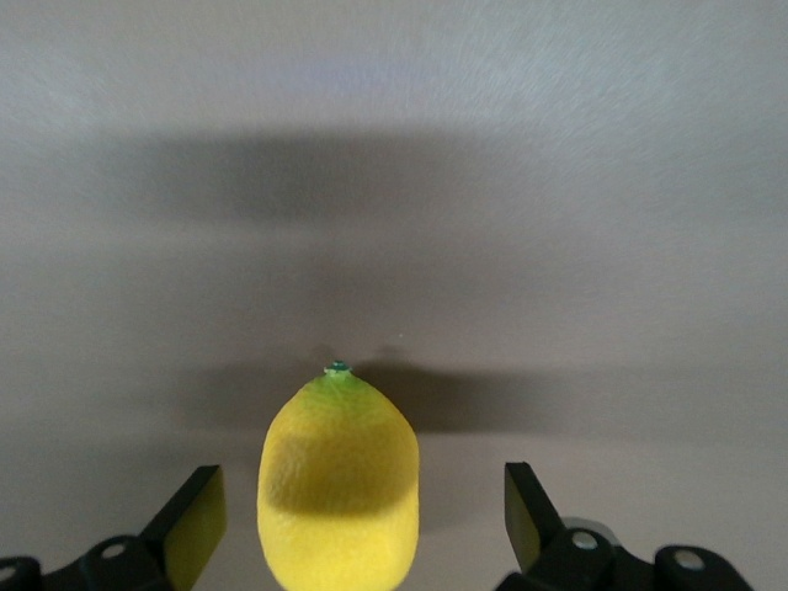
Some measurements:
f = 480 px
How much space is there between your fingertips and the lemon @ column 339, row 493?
1.7 cm
